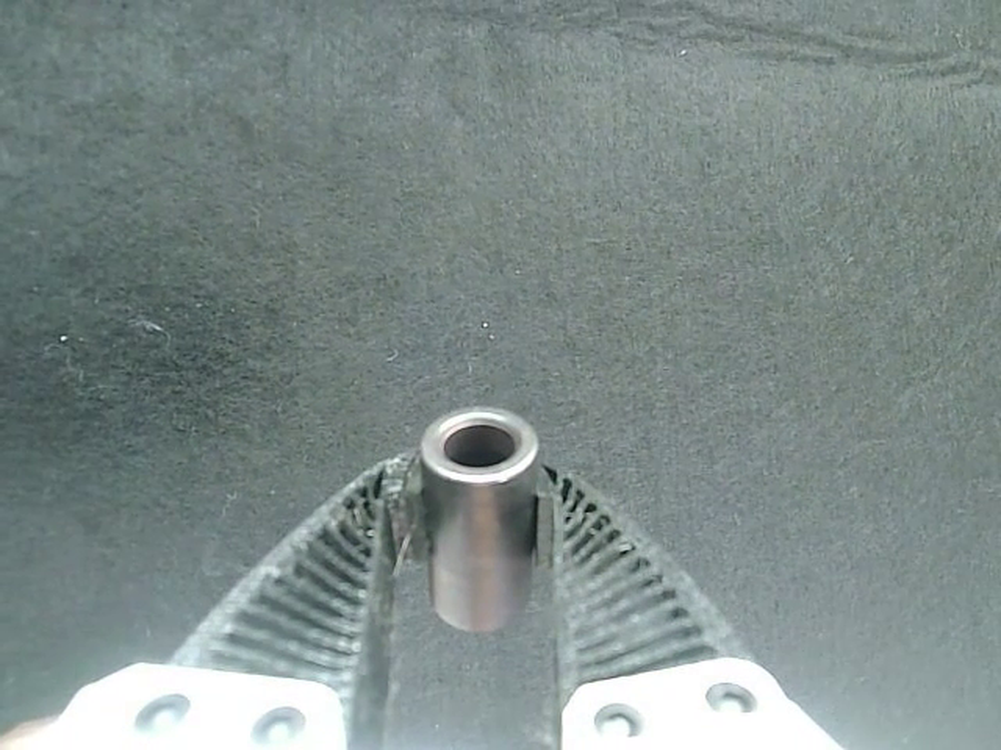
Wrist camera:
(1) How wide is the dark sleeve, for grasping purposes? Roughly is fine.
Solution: 0.02 m
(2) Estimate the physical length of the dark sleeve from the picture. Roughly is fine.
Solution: Looks like 0.04 m.
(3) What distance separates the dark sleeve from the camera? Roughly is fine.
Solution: About 0.12 m.
